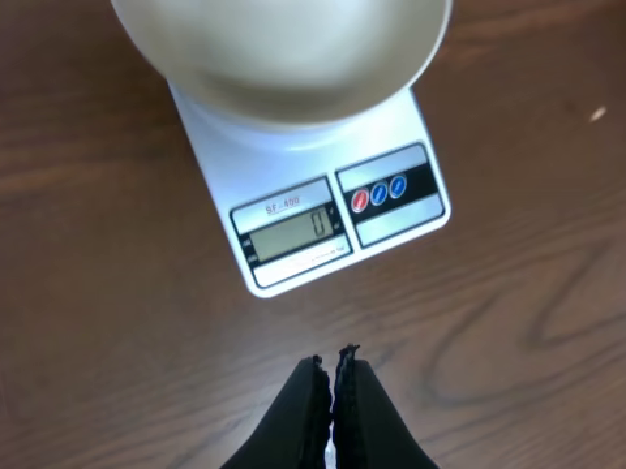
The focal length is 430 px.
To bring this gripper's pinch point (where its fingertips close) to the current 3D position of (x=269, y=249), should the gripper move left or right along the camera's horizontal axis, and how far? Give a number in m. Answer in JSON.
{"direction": "left", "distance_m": 0.032}

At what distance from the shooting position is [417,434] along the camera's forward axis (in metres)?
0.30

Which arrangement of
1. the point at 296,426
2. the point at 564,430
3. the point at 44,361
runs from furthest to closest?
the point at 564,430 > the point at 44,361 > the point at 296,426

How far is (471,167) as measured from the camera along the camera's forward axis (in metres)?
0.32

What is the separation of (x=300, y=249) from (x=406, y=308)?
90 mm

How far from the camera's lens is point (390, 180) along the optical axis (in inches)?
11.28

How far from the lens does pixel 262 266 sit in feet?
0.89

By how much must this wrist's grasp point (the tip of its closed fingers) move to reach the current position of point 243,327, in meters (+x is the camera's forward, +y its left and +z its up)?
(0.189, 0.050, -0.028)

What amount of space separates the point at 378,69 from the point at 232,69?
88mm

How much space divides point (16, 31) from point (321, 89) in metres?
0.20

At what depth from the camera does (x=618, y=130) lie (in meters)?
0.34

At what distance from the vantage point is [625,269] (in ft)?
1.09

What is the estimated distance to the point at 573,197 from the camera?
0.33 meters

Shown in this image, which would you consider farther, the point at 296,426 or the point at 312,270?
the point at 312,270

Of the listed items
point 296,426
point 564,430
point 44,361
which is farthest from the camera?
point 564,430

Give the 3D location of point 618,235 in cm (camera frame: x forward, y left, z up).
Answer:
(33.3, -25.2, -0.1)

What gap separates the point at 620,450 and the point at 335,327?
0.832 ft

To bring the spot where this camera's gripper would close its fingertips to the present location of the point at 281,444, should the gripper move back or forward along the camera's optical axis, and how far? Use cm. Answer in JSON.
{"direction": "back", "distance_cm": 3.6}

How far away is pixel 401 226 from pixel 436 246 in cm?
3.9

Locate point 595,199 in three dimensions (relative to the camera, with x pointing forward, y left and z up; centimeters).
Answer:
(33.2, -23.1, 2.8)

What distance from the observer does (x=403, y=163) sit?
288 mm

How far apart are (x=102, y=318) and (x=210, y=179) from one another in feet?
0.36

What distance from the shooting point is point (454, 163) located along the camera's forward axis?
1.036ft

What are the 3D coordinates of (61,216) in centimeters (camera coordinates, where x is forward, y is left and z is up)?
(27.2, 15.7, 1.1)

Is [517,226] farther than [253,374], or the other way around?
[517,226]

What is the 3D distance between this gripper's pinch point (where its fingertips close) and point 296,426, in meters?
0.03

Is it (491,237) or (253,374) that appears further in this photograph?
(491,237)
